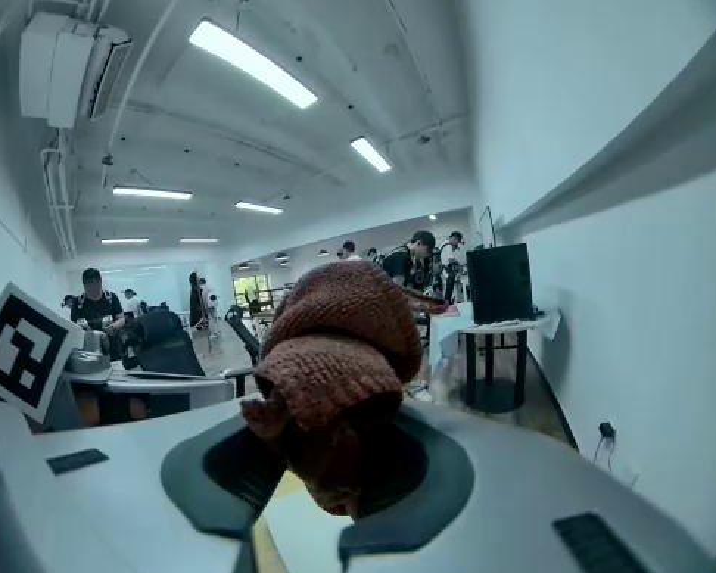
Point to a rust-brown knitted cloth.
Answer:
[333, 361]

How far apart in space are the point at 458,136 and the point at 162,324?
14.969ft

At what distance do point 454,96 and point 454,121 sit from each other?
0.490 meters

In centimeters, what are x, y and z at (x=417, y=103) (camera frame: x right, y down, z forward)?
(90.8, -249.6, 255.2)

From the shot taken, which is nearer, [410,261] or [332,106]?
[410,261]

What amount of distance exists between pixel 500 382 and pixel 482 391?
239 mm

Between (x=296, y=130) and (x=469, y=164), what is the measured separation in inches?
136.38

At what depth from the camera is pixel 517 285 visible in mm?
1308

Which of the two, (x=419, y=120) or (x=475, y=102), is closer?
(x=475, y=102)

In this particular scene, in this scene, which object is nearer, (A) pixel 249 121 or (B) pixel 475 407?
(B) pixel 475 407

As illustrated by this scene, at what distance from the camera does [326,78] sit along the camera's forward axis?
1.957 meters

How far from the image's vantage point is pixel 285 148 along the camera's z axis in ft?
10.799

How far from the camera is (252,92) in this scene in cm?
189.3

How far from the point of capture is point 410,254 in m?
1.890

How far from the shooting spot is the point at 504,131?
149.7 cm

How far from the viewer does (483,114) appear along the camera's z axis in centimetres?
190.5

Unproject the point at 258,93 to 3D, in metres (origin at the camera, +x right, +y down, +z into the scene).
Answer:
(-1.098, -2.305, 1.946)

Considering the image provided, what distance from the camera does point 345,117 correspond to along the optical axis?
2762 millimetres
